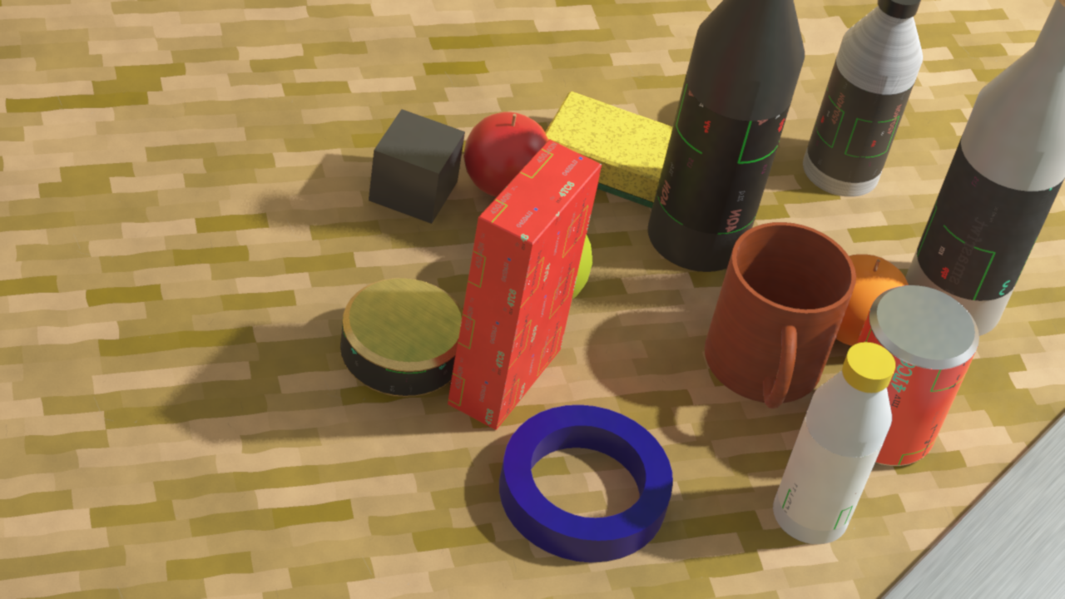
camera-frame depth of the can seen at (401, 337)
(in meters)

1.31

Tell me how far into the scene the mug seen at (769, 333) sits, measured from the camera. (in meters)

1.32

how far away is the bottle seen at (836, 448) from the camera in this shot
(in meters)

1.22

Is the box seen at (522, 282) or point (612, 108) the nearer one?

box seen at (522, 282)

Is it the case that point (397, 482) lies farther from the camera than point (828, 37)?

nope

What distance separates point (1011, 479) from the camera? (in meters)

1.33

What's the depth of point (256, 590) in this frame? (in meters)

1.20

